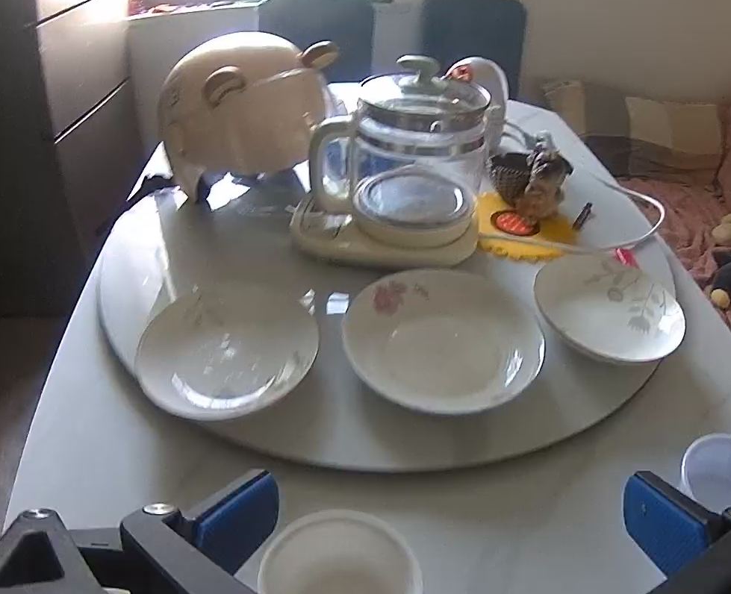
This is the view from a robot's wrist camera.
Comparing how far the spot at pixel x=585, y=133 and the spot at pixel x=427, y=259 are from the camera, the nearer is the spot at pixel x=427, y=259.
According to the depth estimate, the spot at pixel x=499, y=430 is 499 mm from the camera.
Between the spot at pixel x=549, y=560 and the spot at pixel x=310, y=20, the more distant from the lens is the spot at pixel x=310, y=20.
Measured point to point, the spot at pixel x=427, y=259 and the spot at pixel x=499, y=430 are 234 mm apart.
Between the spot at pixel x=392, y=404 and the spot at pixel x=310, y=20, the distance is 1348 mm.
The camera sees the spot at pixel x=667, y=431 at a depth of 514 mm.
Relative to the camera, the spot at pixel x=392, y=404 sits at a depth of 524 mm.
